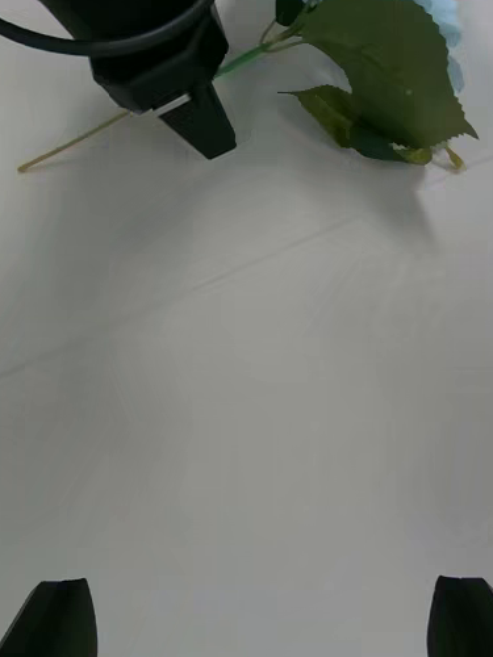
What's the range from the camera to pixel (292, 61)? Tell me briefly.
The camera sees pixel (292, 61) at a depth of 0.339 meters.
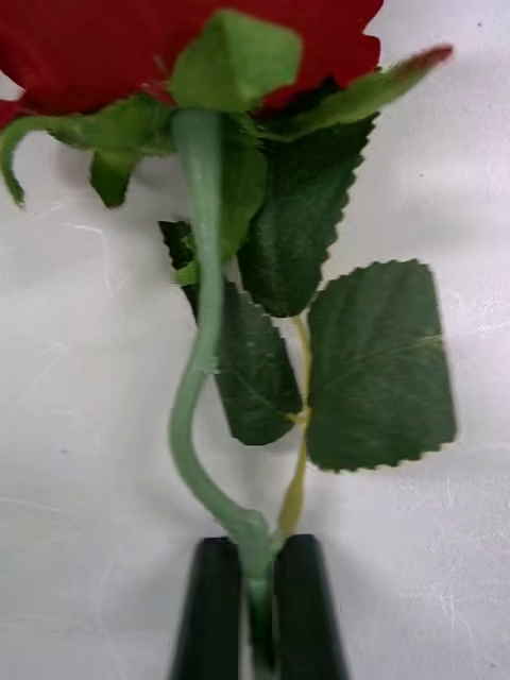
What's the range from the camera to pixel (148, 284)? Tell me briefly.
The camera sees pixel (148, 284) at a depth of 0.104 meters.
